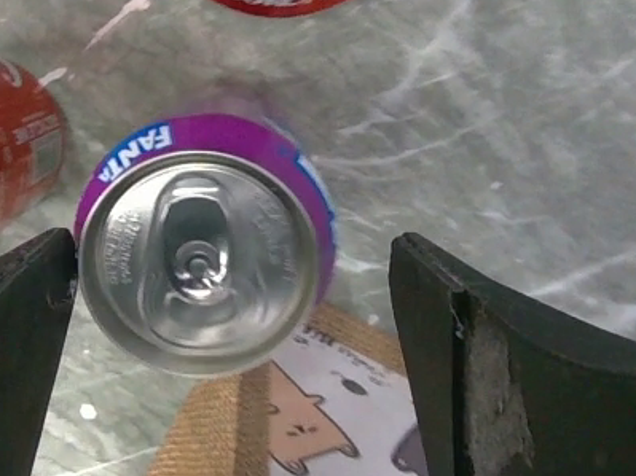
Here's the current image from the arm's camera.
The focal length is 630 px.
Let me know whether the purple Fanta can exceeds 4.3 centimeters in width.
Yes
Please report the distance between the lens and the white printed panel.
Approx. 18.0 centimeters
